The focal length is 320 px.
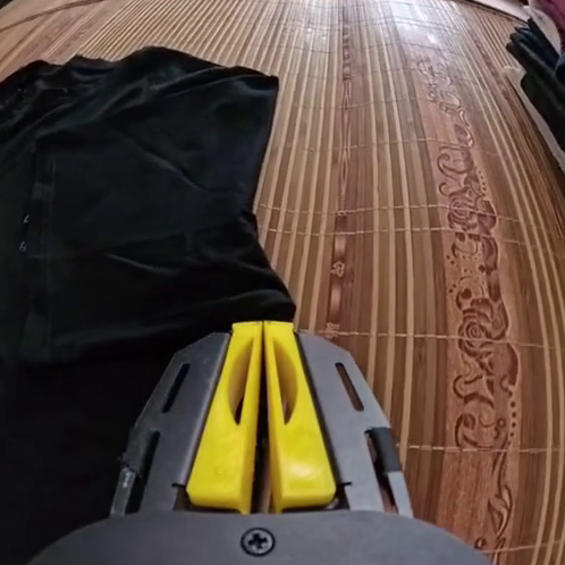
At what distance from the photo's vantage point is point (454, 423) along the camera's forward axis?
0.17m

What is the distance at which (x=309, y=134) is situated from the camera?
0.28 metres

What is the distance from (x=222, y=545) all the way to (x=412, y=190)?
259 mm

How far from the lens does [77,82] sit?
318 millimetres

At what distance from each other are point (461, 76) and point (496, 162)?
152mm

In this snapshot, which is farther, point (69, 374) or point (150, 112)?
point (150, 112)

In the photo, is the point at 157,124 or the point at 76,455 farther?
the point at 157,124

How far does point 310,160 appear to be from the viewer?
0.27 meters

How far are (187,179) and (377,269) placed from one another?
0.17 m

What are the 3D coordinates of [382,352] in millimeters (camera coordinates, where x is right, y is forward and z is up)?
(63, 193, -43)

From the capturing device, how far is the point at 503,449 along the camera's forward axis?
0.15m

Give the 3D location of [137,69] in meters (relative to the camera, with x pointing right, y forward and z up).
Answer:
(-0.175, 0.321, 0.267)

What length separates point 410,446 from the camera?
164 millimetres

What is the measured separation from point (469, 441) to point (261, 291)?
0.16 meters

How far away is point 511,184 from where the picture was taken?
238 mm

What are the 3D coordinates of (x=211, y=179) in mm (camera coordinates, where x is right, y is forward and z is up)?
(-58, 255, 86)

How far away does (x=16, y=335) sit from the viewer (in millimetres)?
194

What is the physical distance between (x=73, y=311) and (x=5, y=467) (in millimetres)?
133

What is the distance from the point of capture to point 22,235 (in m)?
0.23

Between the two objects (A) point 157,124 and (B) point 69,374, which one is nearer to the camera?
(B) point 69,374

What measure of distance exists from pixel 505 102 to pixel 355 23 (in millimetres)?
248
